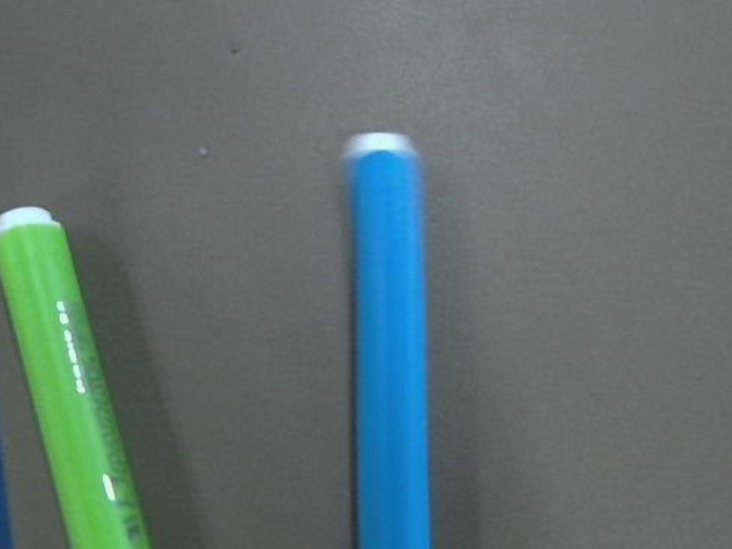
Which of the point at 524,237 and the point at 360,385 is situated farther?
the point at 524,237

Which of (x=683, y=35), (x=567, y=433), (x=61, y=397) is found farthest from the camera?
(x=683, y=35)

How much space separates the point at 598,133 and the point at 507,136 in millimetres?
24

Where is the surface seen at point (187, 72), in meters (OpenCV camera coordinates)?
(-0.046, -0.052, 0.175)

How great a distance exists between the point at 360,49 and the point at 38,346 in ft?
0.351

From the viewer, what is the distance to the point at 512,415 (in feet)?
0.536

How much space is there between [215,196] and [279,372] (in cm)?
4.6

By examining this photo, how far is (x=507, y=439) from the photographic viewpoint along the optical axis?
16.2cm

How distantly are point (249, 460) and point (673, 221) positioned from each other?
0.120m

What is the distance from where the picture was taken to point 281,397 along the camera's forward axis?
0.528 feet

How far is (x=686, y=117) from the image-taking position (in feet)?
0.598

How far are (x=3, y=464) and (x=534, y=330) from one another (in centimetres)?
12.8

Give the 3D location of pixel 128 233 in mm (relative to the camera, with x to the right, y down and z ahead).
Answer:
(-58, -10, 166)

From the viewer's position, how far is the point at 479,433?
0.162m

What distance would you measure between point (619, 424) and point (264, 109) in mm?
116

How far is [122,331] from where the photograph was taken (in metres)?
0.162

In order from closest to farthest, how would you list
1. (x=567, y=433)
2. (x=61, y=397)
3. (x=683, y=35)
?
(x=61, y=397) → (x=567, y=433) → (x=683, y=35)

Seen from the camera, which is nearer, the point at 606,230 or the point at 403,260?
the point at 403,260

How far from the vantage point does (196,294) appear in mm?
164

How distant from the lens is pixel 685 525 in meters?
0.163

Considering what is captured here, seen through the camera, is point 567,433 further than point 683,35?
No

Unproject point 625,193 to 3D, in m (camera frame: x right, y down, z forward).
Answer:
(0.065, -0.021, 0.177)

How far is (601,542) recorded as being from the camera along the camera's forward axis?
0.161 metres
